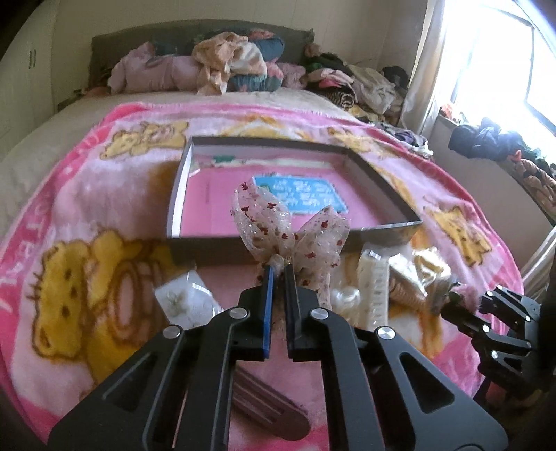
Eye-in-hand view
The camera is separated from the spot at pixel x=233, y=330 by 7.0 cm.
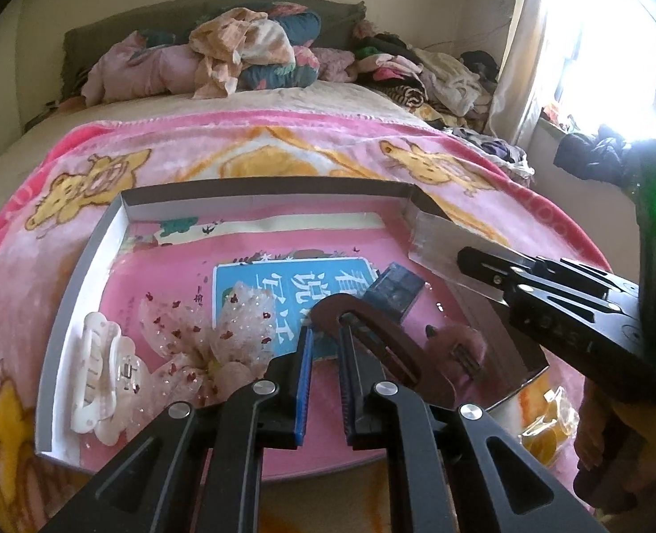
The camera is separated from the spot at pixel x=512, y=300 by 10.3 cm.
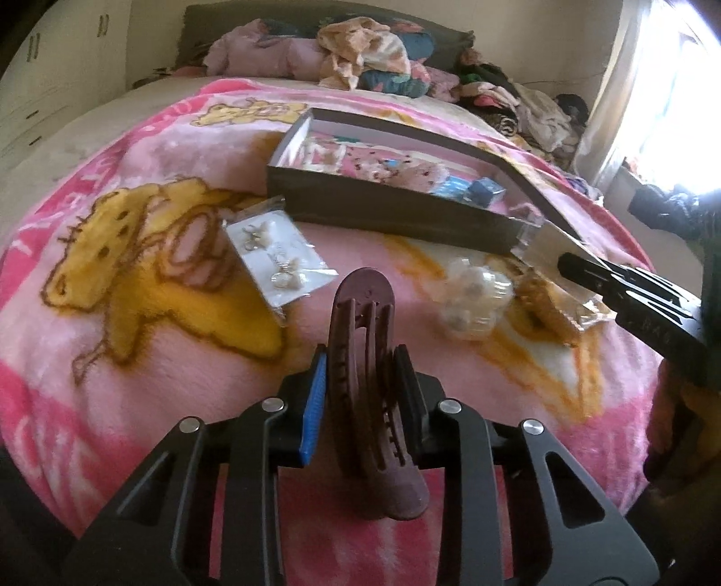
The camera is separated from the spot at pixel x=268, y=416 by 6.9 cm.
